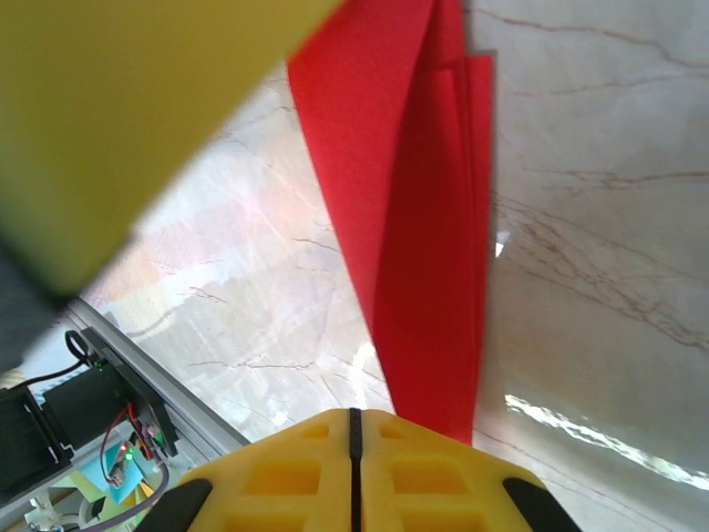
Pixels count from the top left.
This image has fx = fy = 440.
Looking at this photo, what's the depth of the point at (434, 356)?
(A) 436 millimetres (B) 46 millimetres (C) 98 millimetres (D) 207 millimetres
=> C
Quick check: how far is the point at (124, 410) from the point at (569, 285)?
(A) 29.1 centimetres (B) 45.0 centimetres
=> B
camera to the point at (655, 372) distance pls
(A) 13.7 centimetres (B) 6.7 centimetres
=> B
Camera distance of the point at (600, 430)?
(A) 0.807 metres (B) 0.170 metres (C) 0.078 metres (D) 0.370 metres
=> C
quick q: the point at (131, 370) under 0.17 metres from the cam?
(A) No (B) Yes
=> A
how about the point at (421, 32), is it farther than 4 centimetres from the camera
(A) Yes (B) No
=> A
